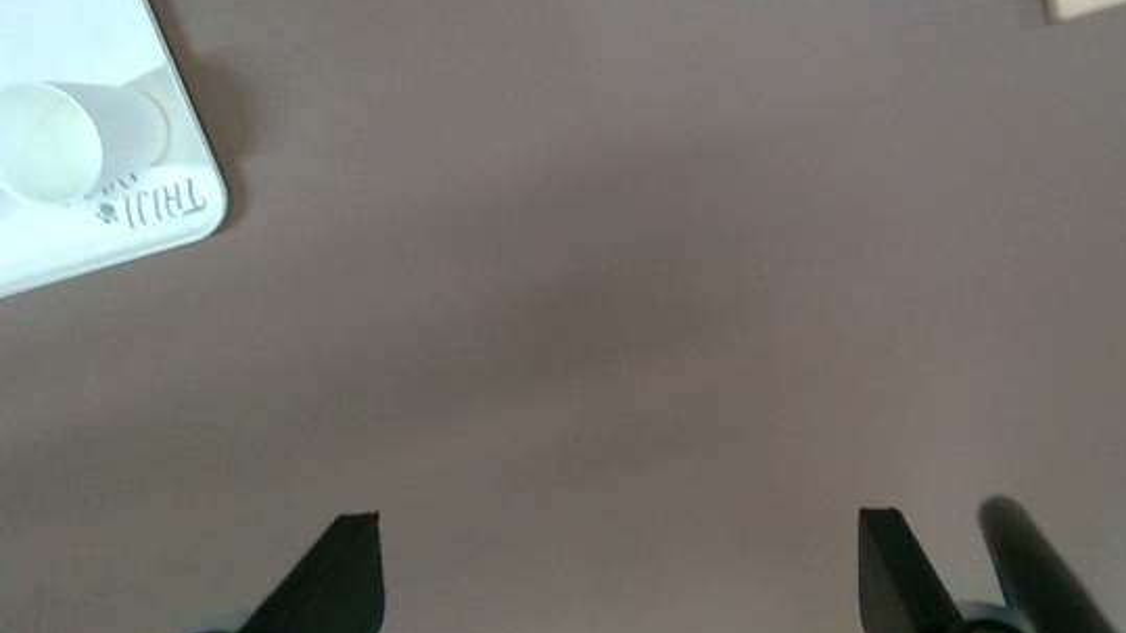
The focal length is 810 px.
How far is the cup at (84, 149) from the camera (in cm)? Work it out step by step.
Real size ≈ 6.6 cm
Edges: (84, 84), (84, 193)
Size in the image = 193 - 84 = 109 px
Depth = focal length · real size / size in the image = 810 · 6.6 / 109 = 49.0 cm
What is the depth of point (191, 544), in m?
0.642
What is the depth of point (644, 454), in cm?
60.5
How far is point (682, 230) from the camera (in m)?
0.563
